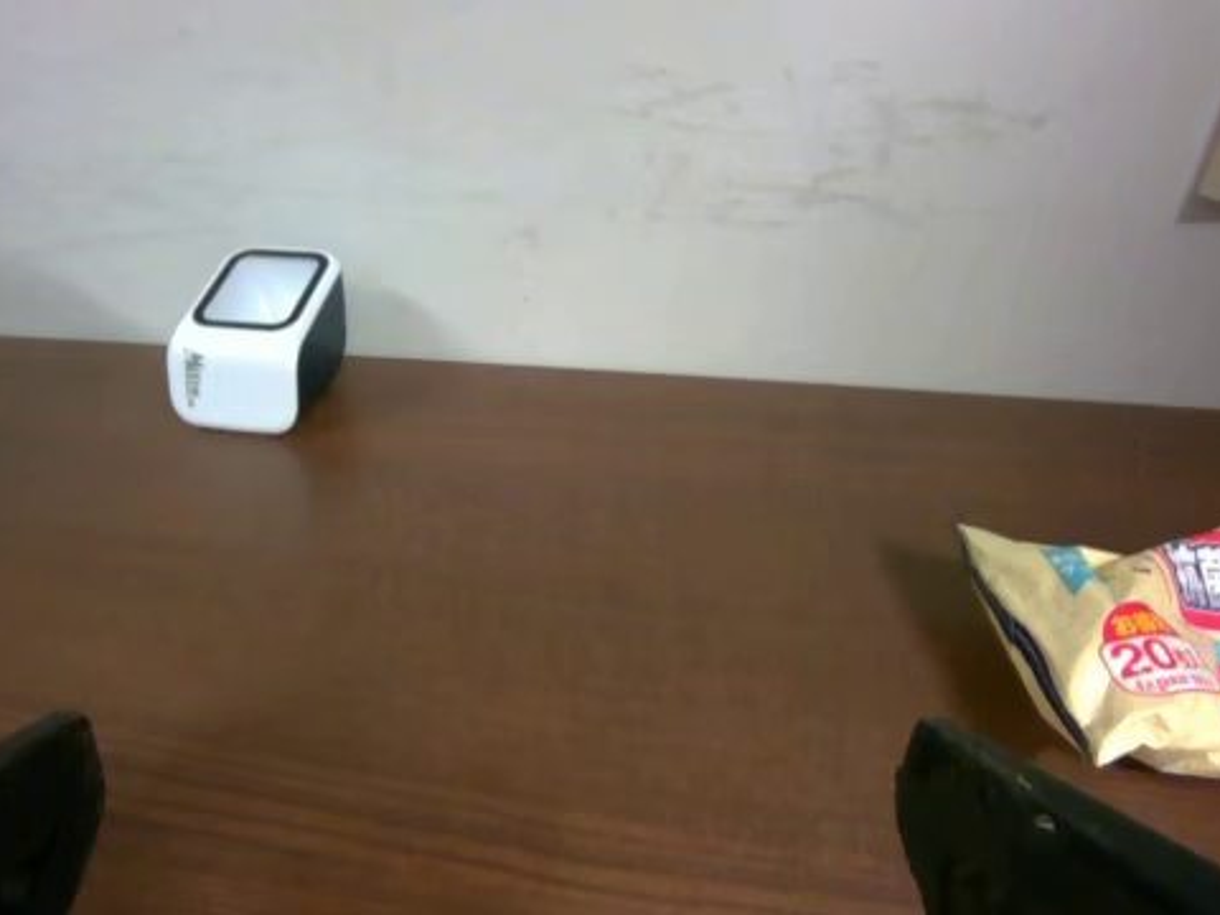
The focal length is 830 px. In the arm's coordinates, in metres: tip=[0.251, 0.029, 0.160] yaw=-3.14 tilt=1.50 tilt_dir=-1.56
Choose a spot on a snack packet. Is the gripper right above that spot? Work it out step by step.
Snack packet: at (1160, 636)
Spot straight below the gripper: below the picture
Offset right in the picture ≈ 0.236 m
Offset up in the picture ≈ 0.163 m
Picture right, in the arm's axes = (cos(yaw), sin(yaw)) = (cos(-3.14), sin(-3.14)) = (-1.000, -0.002)
Picture up, in the arm's axes = (-sin(yaw), cos(yaw)) = (0.002, -1.000)
Move = offset right × picture right + offset up × picture up = 0.236 × (-1.000, -0.002) + 0.163 × (0.002, -1.000) = (-0.236, -0.163) m
New position = tip + move = (0.251, 0.029) + (-0.236, -0.163) = (0.015, -0.134) m
Length of the move = √((-0.236)² + (-0.163)²) = 0.287 m
Lined up (within 0.02 m)? 0.287 ≥ 0.02, so no
